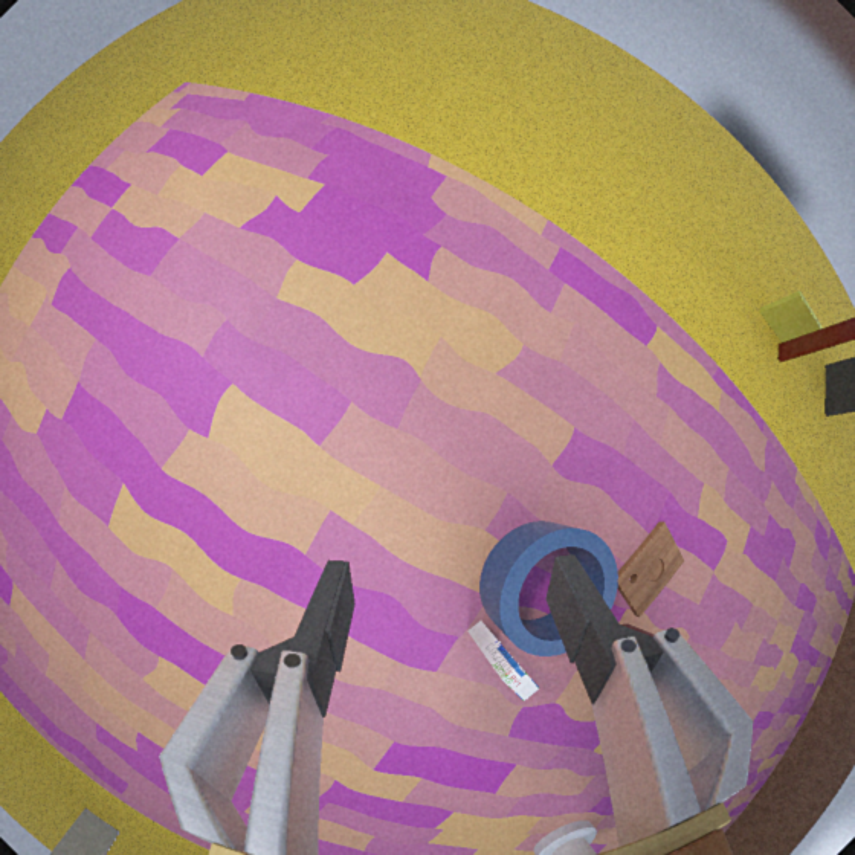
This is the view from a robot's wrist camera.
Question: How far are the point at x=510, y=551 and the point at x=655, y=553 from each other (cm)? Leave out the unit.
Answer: 17.6

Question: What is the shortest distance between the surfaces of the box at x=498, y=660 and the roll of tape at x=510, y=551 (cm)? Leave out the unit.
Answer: 0.7

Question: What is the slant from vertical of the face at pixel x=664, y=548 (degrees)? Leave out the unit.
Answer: 90

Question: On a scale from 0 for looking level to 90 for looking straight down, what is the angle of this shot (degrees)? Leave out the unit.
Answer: 78

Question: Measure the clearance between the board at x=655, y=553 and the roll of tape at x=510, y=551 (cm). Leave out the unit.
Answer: 3.1

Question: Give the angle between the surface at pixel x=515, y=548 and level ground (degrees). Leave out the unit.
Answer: 89

